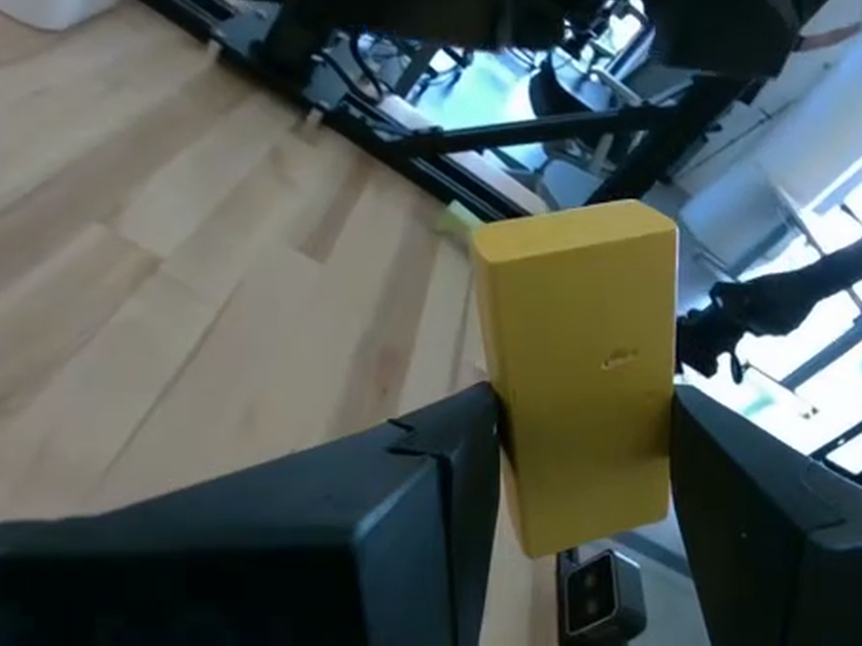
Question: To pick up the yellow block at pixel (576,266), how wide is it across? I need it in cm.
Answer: The breadth of the yellow block at pixel (576,266) is about 2.8 cm.

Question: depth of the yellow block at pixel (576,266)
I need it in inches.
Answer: Measured from the camera, the yellow block at pixel (576,266) is 3.3 in away.

